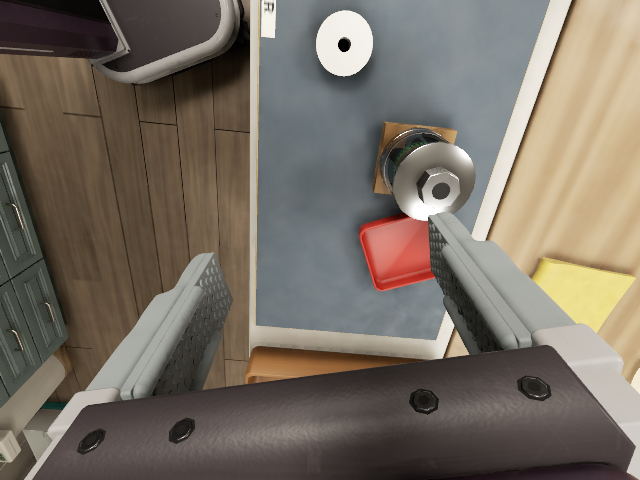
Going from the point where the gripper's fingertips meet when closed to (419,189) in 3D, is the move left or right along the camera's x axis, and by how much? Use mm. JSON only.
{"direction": "right", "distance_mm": 88}

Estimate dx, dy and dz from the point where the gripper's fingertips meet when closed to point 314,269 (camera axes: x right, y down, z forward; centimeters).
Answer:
(-1.0, 3.2, 32.0)

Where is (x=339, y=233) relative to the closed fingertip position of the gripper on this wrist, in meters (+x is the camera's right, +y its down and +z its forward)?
(0.024, -0.018, 0.294)

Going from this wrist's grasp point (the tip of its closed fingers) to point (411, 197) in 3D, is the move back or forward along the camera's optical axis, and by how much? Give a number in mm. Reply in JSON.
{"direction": "forward", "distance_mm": 164}

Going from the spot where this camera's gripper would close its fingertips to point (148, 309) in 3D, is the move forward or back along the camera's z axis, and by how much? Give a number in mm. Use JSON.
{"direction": "back", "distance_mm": 36}

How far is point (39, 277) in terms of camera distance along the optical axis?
141.6 cm

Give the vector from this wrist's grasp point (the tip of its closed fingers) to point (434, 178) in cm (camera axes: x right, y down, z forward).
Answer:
(9.8, -6.3, 13.8)

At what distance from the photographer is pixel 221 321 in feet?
0.48

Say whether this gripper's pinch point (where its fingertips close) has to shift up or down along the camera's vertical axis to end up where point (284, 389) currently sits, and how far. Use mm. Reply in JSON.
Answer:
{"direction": "down", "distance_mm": 19}

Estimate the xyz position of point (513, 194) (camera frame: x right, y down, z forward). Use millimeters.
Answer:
(249, -58, 429)

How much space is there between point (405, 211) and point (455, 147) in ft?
0.24

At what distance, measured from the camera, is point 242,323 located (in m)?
1.69

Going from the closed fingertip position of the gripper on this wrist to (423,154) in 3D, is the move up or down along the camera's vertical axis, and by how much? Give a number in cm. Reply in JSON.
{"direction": "up", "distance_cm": 8.6}

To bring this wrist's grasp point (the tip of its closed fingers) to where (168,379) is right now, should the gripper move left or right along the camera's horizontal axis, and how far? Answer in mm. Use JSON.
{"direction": "left", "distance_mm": 48}

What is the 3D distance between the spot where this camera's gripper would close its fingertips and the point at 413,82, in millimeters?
295

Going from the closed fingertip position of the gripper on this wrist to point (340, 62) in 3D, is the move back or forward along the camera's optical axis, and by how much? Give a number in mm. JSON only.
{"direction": "forward", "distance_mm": 183}

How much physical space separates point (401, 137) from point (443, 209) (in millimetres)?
91

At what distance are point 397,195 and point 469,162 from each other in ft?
0.23

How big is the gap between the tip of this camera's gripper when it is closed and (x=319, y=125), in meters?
0.27

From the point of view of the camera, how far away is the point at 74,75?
1.19 meters
